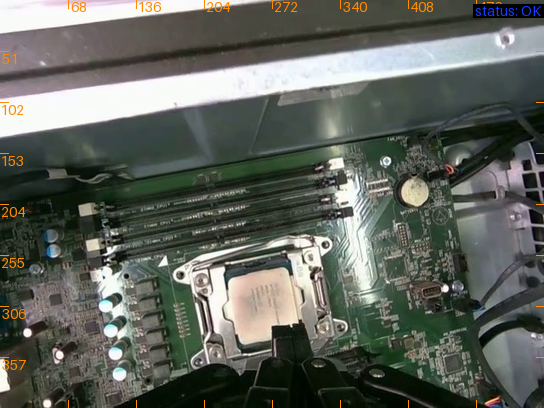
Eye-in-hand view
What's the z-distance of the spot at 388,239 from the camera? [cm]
about 22.8 cm
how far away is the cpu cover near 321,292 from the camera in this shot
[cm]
about 21.5 cm
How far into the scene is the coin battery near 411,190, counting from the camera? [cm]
about 22.4 cm
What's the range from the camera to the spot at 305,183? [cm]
about 21.8 cm
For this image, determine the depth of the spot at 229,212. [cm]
about 21.3 cm
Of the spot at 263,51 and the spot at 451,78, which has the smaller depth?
the spot at 263,51
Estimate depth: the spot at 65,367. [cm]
about 20.1 cm
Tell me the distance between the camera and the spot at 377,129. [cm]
about 20.4 cm
